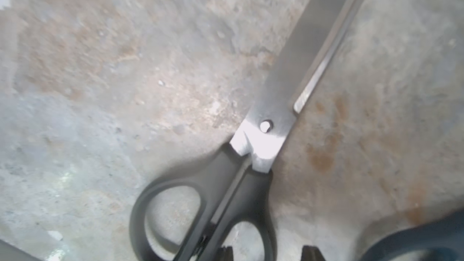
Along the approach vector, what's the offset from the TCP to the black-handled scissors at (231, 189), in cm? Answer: Approx. 1.7 centimetres.
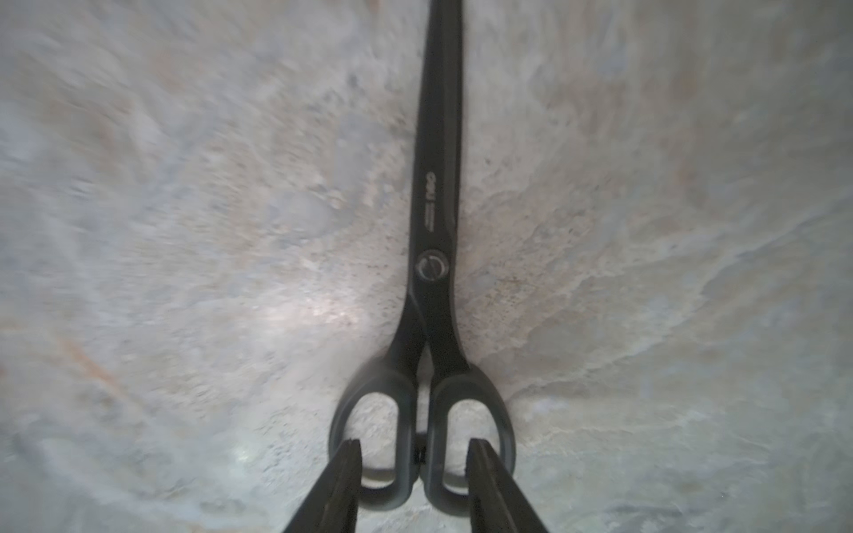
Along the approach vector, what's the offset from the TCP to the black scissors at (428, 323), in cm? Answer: Approx. 1.8 centimetres.
